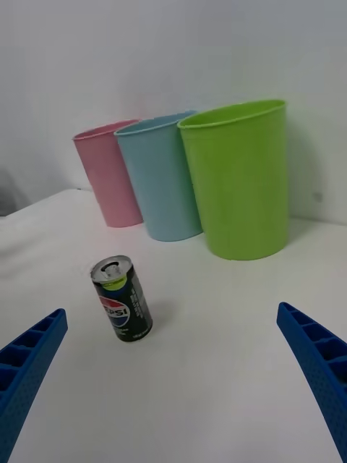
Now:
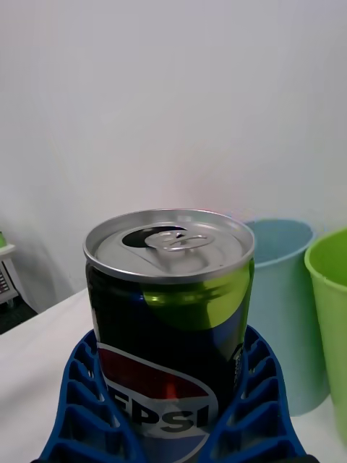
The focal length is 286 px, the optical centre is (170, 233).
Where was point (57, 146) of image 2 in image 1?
[11, 59]
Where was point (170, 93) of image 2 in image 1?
[106, 6]
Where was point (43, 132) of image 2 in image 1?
out of view
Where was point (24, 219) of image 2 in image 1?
out of view
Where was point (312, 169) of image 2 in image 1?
[201, 71]
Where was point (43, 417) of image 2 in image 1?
[16, 262]
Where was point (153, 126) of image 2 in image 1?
[95, 38]
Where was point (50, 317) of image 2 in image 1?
[16, 216]
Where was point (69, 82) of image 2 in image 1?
out of view
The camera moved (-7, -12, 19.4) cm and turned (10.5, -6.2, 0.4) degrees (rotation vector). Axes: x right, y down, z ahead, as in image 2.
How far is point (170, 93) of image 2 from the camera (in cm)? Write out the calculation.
Match in image 1: (106, 6)
Lens distortion: too large to triangulate
Estimated depth: about 49.6 cm
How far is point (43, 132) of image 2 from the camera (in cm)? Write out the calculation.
Match in image 1: out of view, so can't triangulate
Estimated depth: about 94.4 cm
